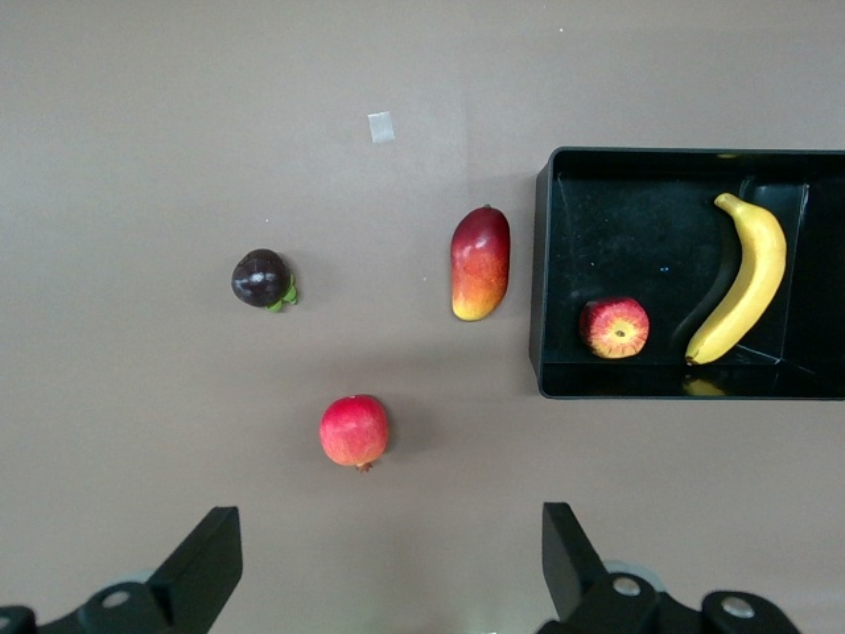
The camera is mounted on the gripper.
Moving the apple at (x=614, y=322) only sideways to close the gap with the dark purple fruit at (x=262, y=278), does it go left or right?

left

If the camera turned toward the apple and badly overshot, from which edge of the view would the apple leave, left or right?

left

